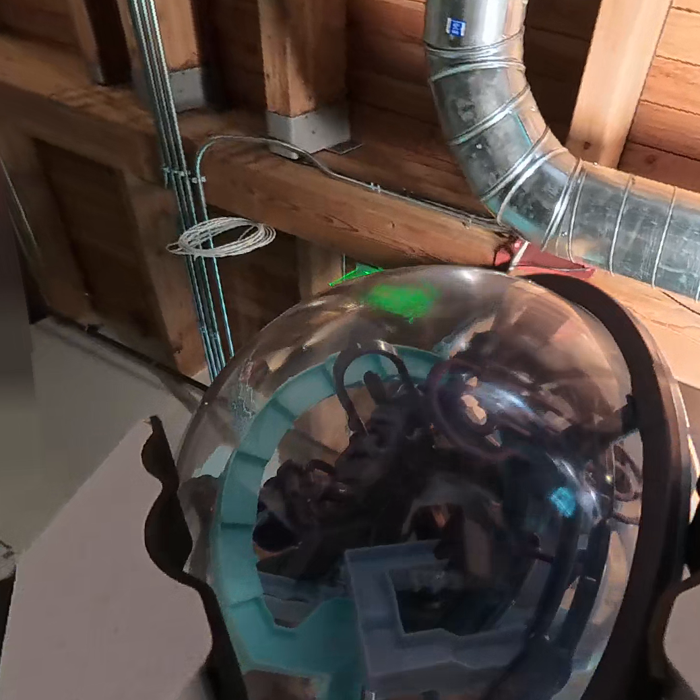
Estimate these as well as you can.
Need the closer of the point at (134, 190) and the point at (5, 677) to the camera. The point at (5, 677).
quick q: the point at (129, 162) farther from cam than the point at (432, 686)? Yes.
depth of the point at (135, 498)
[cm] Approx. 9.9 centimeters.
What's the camera depth reading for the point at (334, 279) in cm? Approx. 312.0 centimeters.
